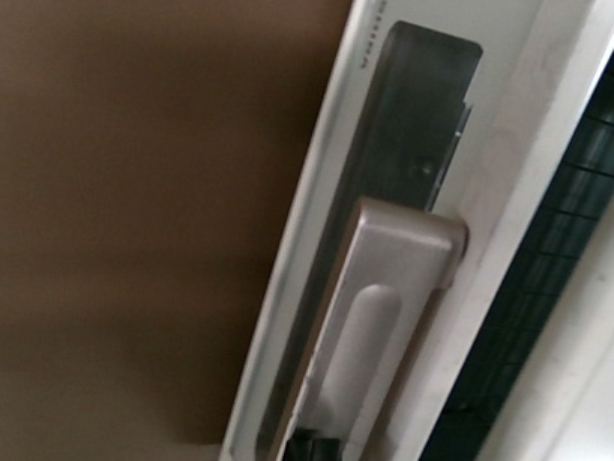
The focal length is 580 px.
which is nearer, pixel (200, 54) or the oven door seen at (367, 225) The oven door seen at (367, 225)
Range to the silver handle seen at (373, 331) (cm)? ~14.2 cm
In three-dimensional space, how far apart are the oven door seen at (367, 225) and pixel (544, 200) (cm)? ~6.1 cm
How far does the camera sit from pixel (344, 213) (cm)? ~23.7 cm
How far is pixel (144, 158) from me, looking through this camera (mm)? ~284 mm
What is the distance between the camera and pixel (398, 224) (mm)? ~133 mm
